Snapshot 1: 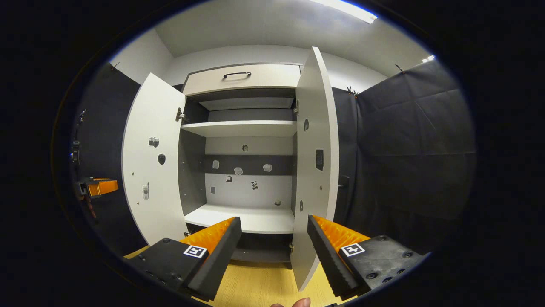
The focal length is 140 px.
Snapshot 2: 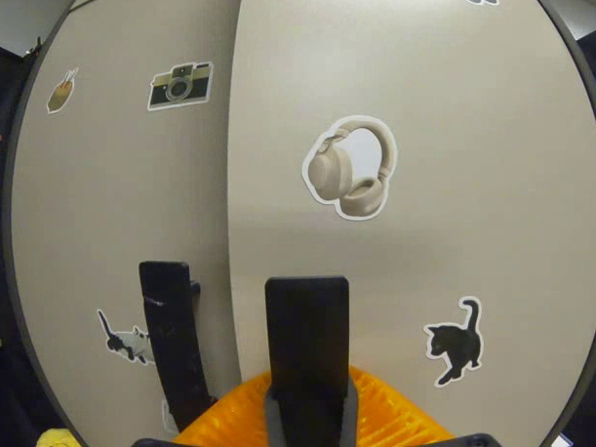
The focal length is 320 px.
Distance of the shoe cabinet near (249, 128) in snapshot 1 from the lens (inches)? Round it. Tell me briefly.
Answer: It's roughly 21 inches from the lens.
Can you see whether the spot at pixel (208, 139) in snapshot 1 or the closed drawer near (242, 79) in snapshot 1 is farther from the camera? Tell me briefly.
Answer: I'd go with the spot at pixel (208, 139) in snapshot 1.
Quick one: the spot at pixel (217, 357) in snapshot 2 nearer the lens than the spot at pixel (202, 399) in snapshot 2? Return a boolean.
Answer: False
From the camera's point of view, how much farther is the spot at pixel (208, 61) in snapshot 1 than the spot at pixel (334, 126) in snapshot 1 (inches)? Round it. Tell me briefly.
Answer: It's 35 inches farther away.
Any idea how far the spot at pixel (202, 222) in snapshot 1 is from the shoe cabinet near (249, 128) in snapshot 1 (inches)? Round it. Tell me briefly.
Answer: roughly 19 inches
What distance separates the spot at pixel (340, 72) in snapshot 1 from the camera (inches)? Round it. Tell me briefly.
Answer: Estimated at 46 inches.
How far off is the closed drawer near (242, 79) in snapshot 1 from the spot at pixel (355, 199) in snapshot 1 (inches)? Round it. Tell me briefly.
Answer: approx 49 inches
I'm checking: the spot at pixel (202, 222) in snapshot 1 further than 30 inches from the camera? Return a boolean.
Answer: False
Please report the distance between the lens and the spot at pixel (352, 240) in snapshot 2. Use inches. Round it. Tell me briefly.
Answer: I'd say 6 inches.
